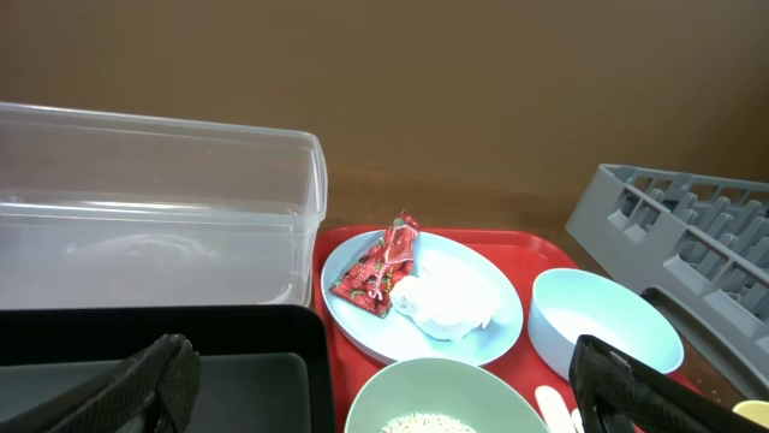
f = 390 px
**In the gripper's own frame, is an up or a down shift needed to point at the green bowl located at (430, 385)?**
Down.

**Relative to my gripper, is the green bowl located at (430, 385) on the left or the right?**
right

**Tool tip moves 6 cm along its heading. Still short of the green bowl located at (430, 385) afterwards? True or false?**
True.

